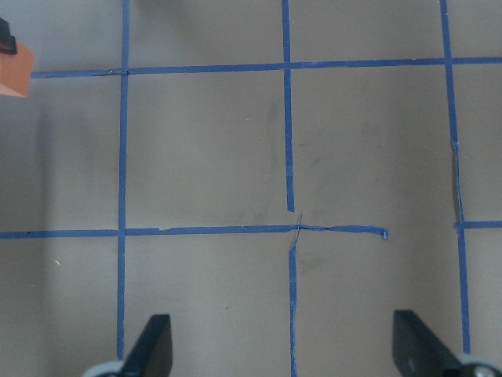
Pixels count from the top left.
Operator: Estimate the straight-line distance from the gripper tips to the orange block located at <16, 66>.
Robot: 17.2 in
